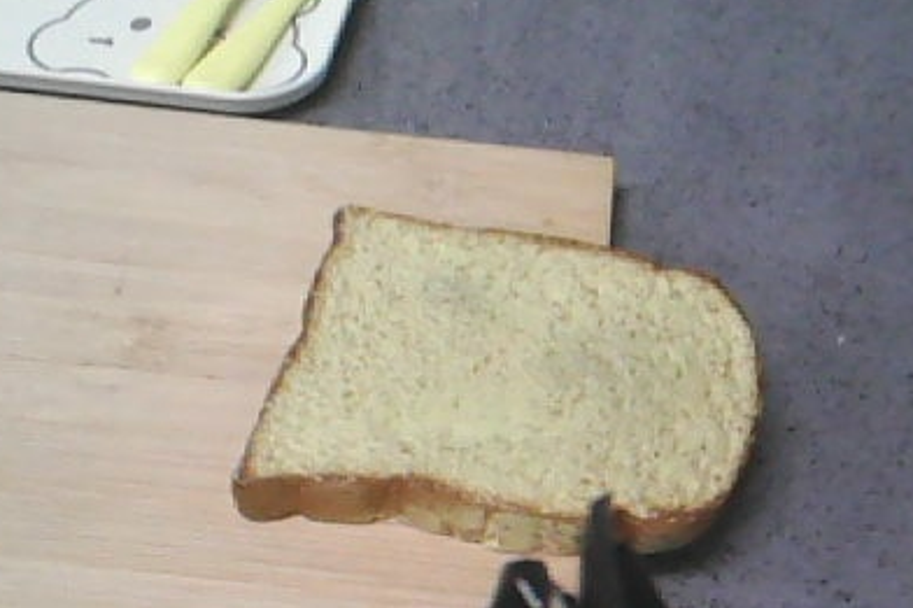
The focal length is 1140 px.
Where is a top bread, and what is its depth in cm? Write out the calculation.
Position in the image: (480, 380)
Opposite edges: (285, 360), (752, 431)
Size in the image = √((752 − 285)² + (431 − 360)²) = 472 px
True size ≈ 13.9 cm
Distance = focal length × true size ÷ size in the image = 1140 × 13.9 ÷ 472 = 33.6 cm
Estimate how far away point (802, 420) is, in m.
0.380
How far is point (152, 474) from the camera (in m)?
0.328
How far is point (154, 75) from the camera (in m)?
0.461
